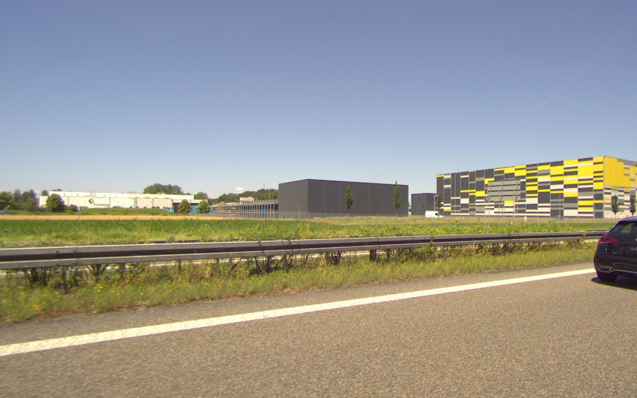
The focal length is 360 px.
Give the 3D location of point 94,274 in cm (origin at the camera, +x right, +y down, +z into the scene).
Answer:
(-428, 138, 705)

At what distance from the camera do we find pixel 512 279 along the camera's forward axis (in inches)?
295

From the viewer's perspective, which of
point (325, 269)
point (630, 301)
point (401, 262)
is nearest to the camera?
point (630, 301)

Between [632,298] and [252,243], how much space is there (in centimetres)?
691

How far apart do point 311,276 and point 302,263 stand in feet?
3.72

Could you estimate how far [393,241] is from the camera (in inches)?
367

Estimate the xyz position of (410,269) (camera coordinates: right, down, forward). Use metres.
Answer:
(2.13, 1.55, 8.27)

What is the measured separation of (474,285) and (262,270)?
426 centimetres

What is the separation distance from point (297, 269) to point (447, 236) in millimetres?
4919

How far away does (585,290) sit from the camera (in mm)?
6598

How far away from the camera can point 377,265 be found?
8.29 metres

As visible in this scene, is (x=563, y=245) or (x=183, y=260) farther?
(x=183, y=260)

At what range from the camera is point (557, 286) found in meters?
6.75

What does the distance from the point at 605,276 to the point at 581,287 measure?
1625mm

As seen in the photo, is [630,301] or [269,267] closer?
[630,301]

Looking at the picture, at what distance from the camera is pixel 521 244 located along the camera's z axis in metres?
12.3

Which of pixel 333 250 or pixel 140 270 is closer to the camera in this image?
pixel 140 270

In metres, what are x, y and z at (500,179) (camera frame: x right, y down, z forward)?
(23.13, -2.42, 45.59)

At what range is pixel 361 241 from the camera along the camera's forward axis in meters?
8.87

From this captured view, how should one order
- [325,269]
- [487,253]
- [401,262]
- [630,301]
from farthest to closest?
[487,253] → [401,262] → [325,269] → [630,301]

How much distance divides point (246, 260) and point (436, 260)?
468 cm

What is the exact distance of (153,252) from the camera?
6616 mm

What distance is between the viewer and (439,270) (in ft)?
27.8
